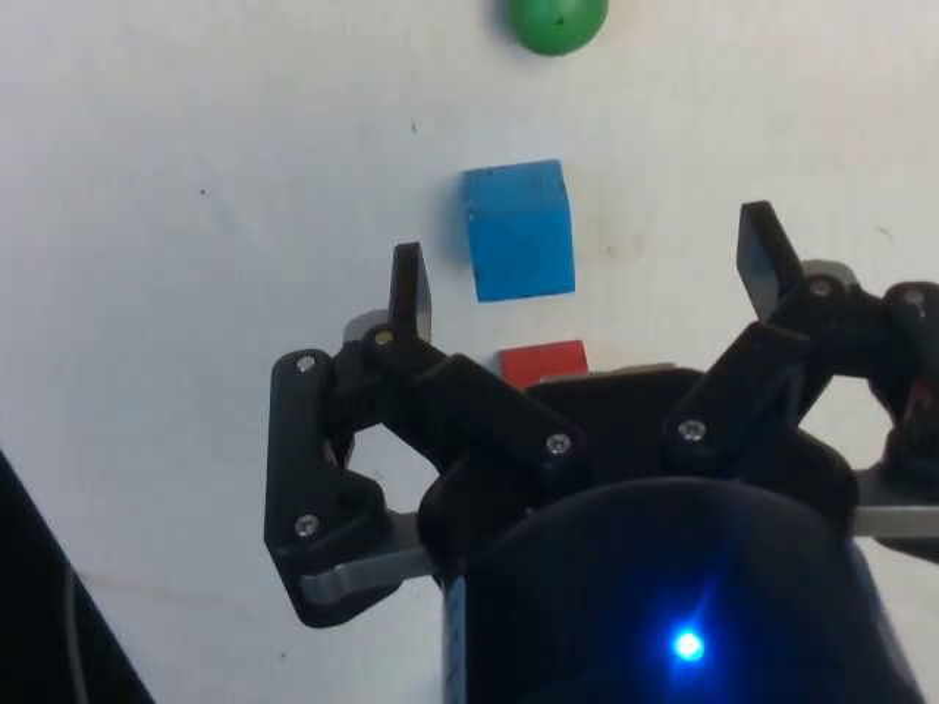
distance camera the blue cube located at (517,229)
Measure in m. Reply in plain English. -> The blue cube located at (517,229) has a depth from the camera of 0.414 meters.
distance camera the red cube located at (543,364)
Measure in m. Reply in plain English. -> The red cube located at (543,364) has a depth from the camera of 0.509 meters.
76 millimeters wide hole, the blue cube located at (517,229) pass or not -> yes
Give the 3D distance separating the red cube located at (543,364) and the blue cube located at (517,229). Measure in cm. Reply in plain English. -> distance from the red cube located at (543,364) to the blue cube located at (517,229) is roughly 11.5 centimeters
